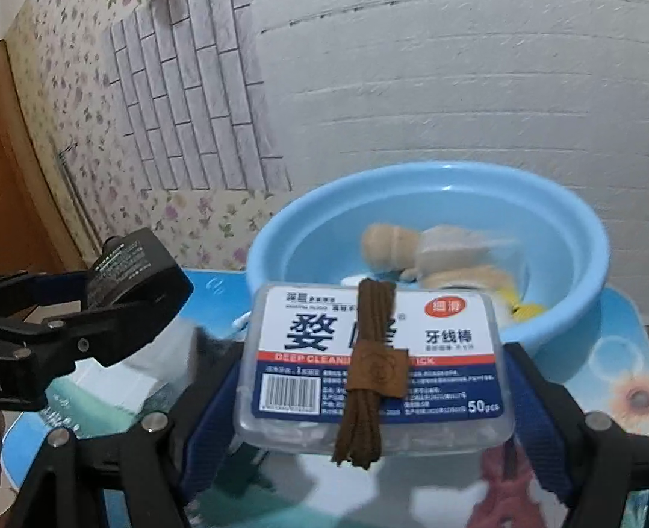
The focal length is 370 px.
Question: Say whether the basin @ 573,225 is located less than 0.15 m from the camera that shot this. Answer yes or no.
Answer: no

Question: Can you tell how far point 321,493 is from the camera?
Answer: about 0.196 m

